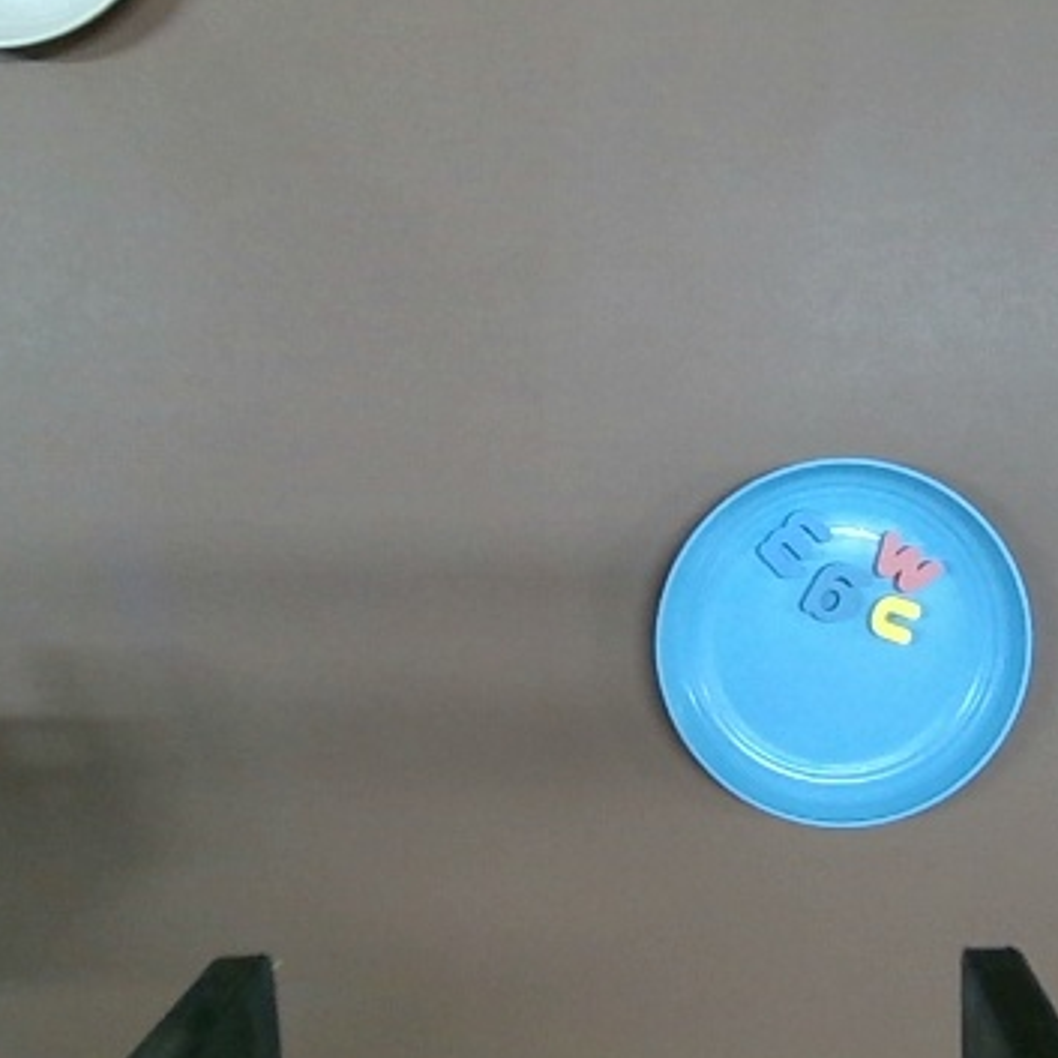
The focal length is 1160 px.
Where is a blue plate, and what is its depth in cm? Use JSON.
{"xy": [843, 651], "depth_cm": 63.0}
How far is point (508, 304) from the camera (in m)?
0.621
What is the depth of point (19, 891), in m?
0.673
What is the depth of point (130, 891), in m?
0.670
